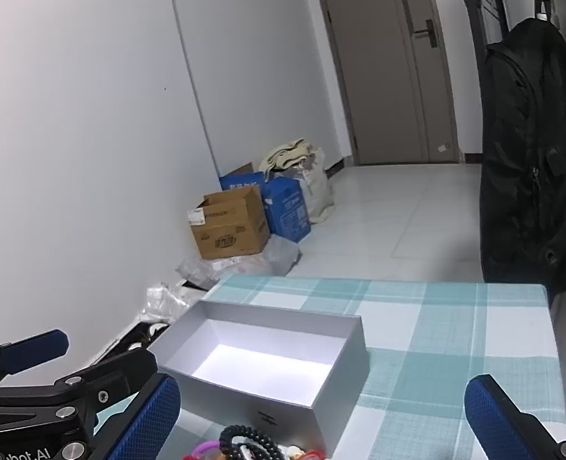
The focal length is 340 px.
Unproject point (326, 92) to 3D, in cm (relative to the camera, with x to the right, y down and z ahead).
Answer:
(30.5, -106.6, 246.5)

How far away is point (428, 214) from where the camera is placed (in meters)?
1.556

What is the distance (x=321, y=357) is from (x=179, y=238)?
115.2cm

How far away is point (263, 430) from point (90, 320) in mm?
1026

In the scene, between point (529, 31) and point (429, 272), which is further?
point (429, 272)

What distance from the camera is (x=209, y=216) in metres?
1.282

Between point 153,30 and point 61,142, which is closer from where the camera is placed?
point 61,142

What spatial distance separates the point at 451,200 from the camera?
5.407ft

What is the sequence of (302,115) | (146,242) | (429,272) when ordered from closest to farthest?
(429,272) < (146,242) < (302,115)

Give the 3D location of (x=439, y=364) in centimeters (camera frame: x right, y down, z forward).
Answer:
(13.6, 11.6, 25.8)

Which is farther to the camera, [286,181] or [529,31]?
[286,181]

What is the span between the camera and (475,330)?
279 mm

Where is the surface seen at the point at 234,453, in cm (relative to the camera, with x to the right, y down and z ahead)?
(-3.6, 14.4, 18.9)

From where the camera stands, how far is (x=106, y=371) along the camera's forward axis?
0.119m

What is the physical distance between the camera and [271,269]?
4.203 feet

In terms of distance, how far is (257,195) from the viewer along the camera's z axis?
1356mm

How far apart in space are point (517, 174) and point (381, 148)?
7.474ft

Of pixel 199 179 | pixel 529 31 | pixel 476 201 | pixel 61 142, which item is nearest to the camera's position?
pixel 529 31

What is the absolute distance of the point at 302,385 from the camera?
11.11 inches

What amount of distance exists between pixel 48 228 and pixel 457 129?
2.436m

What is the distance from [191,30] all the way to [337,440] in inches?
64.18

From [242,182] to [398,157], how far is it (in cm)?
149.3

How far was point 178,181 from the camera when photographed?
1.351 meters
